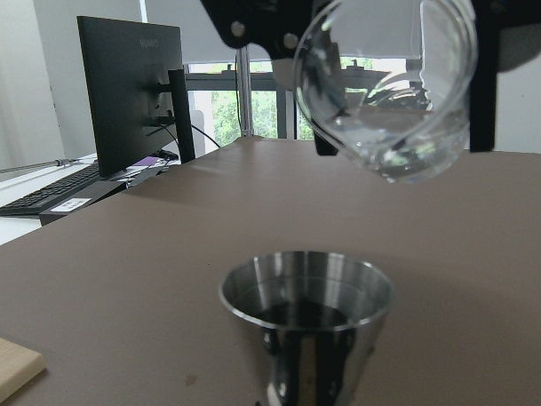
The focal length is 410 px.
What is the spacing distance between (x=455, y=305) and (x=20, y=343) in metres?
0.465

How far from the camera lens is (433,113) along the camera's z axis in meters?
0.110

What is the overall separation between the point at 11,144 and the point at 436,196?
2357mm

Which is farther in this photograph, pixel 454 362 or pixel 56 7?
pixel 56 7

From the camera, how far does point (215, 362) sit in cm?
39.1

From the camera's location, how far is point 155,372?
1.247 ft

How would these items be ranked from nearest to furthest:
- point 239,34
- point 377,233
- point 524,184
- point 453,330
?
point 239,34
point 453,330
point 377,233
point 524,184

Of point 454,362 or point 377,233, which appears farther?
point 377,233

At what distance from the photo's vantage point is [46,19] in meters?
2.038

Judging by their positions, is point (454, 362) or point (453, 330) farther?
point (453, 330)

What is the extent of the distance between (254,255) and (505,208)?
1.475 ft

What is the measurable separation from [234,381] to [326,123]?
311 millimetres

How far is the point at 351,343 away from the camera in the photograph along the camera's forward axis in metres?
0.216

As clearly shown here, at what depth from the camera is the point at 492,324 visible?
0.425 metres

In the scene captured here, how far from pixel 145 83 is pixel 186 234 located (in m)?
0.523

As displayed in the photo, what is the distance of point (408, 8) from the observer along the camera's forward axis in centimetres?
10.9

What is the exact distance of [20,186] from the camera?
127.5cm

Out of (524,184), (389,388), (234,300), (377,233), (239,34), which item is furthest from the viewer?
(524,184)

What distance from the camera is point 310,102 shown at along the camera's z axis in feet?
0.395

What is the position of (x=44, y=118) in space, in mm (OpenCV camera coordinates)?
(-1189, -445, 2170)

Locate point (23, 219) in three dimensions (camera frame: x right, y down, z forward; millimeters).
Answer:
(-603, 41, 1006)

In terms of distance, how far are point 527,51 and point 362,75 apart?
1.87 inches

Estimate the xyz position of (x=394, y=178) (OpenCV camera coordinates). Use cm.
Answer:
(3.9, -0.8, 12.8)
